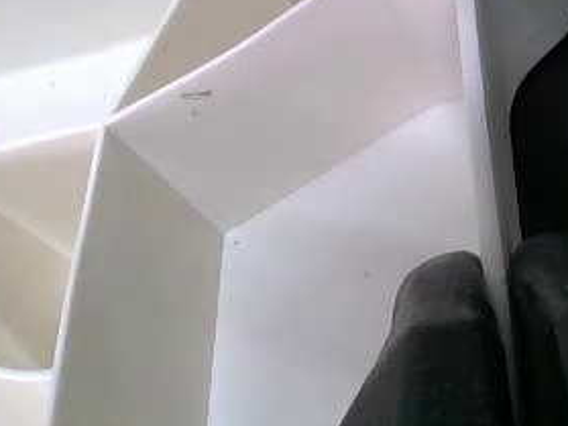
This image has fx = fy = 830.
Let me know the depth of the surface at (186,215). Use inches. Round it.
Depth: 6 inches.
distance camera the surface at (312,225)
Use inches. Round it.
Approximately 6 inches.
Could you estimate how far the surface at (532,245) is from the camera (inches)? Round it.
3 inches, roughly.
